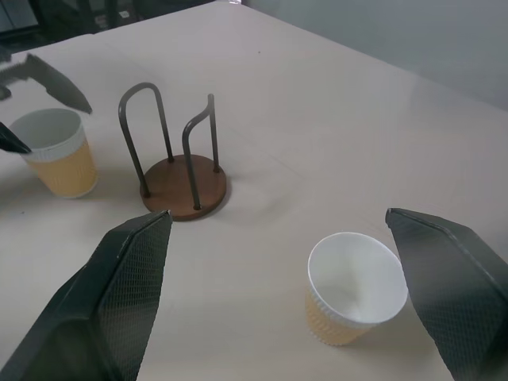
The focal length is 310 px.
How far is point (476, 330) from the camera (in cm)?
6.5
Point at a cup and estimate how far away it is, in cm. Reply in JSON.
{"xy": [357, 291], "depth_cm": 28.2}
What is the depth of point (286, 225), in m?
0.35
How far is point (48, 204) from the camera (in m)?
0.36
